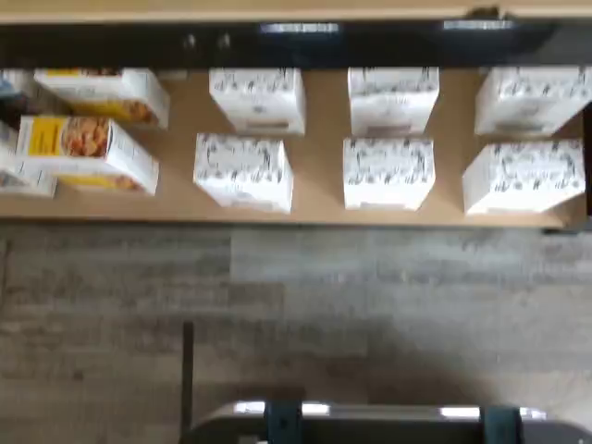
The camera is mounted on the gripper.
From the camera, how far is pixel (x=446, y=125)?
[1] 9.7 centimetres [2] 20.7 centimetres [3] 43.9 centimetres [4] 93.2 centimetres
[4] 93.2 centimetres
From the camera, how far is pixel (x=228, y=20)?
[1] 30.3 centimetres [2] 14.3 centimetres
[1] 30.3 centimetres
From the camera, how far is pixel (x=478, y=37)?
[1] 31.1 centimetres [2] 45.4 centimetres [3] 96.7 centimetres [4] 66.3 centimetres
[1] 31.1 centimetres
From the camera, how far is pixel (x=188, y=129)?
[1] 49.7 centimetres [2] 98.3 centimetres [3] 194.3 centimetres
[2] 98.3 centimetres
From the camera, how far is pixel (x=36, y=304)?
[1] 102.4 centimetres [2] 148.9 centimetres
[1] 102.4 centimetres
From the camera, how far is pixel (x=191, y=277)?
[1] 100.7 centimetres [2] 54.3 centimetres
[1] 100.7 centimetres
